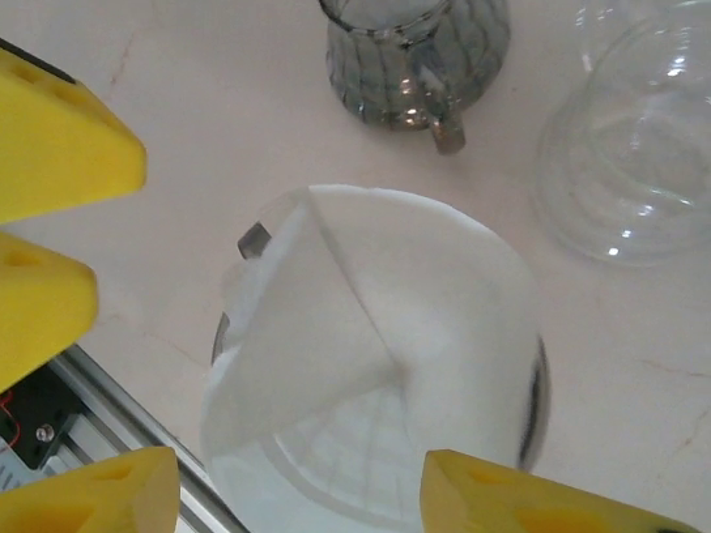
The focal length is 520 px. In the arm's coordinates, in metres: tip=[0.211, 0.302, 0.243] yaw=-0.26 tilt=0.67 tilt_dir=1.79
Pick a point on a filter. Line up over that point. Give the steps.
Filter: pixel (401, 303)
Going straight down, the gripper lands at: (391, 412)
Error right in the picture ≈ 0.006 m
Error up in the picture ≈ 0.038 m
Picture right, in the arm's axes = (cos(yaw), sin(yaw)) = (cos(-0.26), sin(-0.26)) = (0.966, -0.257)
Picture up, in the arm's axes = (-sin(yaw), cos(yaw)) = (0.257, 0.966)
Move = error right × picture right + error up × picture up = 0.006 × (0.966, -0.257) + 0.038 × (0.257, 0.966) = (0.016, 0.035) m
Target = tip + move = (0.211, 0.302) + (0.016, 0.035) = (0.227, 0.337) m
Length of the move = √(0.016² + 0.035²) = 0.038 m
Lined up before moving (within 0.02 m)? 0.038 ≥ 0.02, so no
